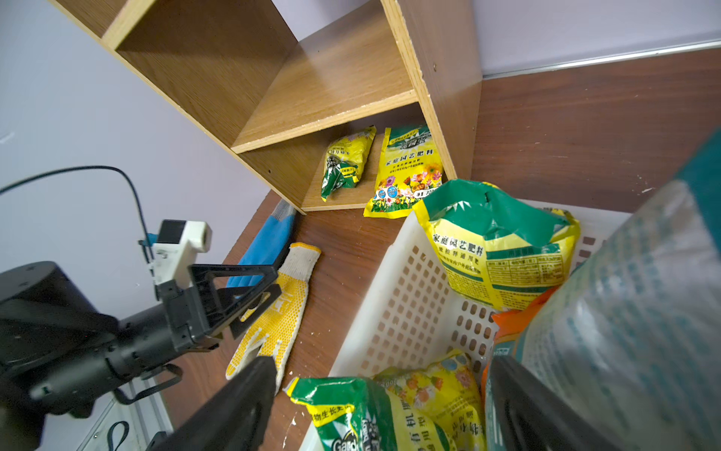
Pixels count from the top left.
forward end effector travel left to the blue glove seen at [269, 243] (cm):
35.8
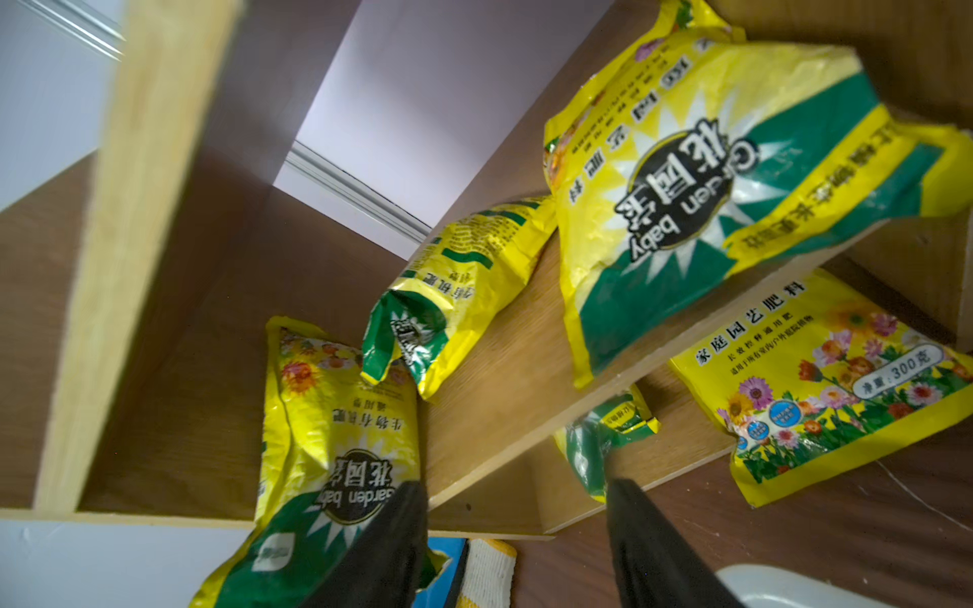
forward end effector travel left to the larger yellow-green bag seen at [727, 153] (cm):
5.1
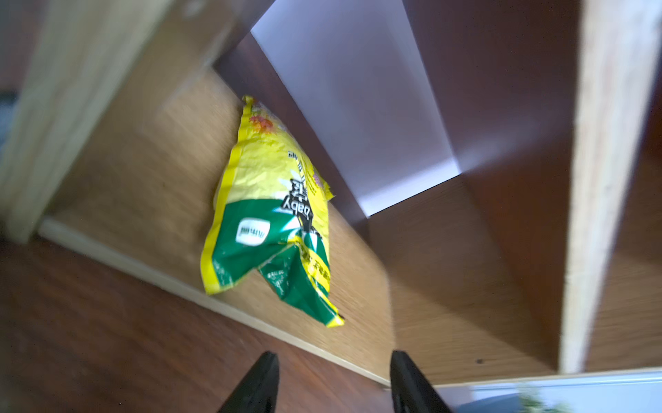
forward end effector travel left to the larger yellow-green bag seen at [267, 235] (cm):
4.0
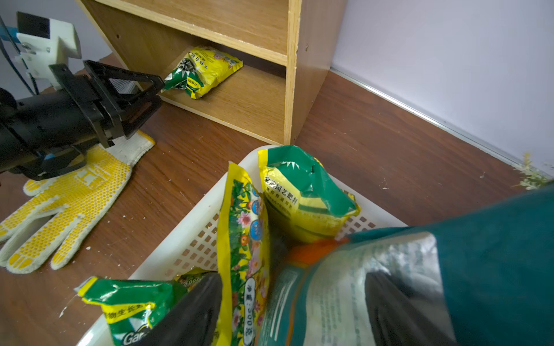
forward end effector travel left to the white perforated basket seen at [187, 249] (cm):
8.2
